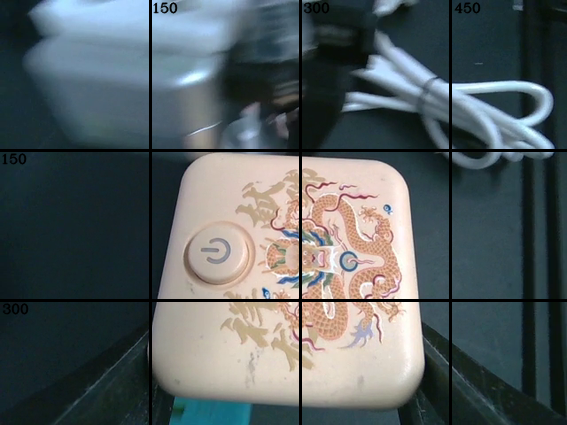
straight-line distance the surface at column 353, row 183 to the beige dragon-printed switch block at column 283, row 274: 1 inch
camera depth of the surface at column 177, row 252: 3 inches
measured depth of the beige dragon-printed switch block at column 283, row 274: 3 inches
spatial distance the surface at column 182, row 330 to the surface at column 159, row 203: 7 inches
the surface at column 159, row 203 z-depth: 9 inches
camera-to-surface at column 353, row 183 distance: 3 inches
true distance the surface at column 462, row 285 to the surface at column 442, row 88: 5 inches
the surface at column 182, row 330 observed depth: 3 inches
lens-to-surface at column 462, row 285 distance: 9 inches
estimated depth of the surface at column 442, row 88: 10 inches
